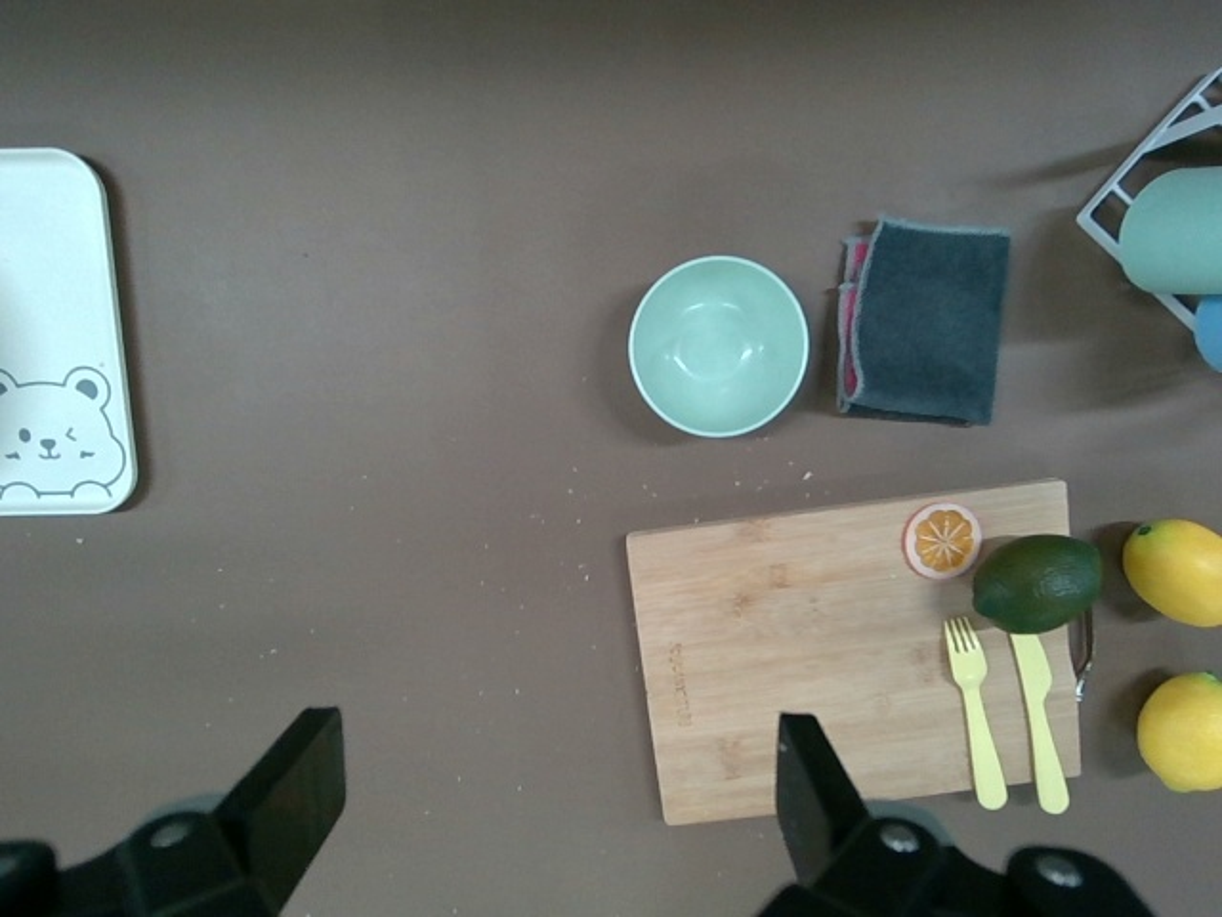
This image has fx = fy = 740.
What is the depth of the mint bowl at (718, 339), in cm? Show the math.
Physical size ≈ 12.1 cm
Edge pixels: (718, 256), (718, 436)
Size in the image = 436 - 256 = 180 px
Depth = focal length · physical size / size in the image = 740 · 12.1 / 180 = 49.7 cm
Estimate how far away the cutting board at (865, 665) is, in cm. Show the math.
Physical size ≈ 23.4 cm
Edge pixels: (845, 507), (882, 797)
Size in the image = √((882 - 845)² + (797 - 507)²) = 292 px
Depth = focal length · physical size / size in the image = 740 · 23.4 / 292 = 59.3 cm
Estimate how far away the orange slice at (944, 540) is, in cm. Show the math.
Physical size ≈ 5.8 cm
Edge pixels: (904, 540), (982, 540)
Size in the image = 982 - 904 = 78 px
Depth = focal length · physical size / size in the image = 740 · 5.8 / 78 = 55.0 cm
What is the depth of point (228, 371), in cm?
55.5
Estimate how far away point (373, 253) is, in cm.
54.1
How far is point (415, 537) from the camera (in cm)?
56.8
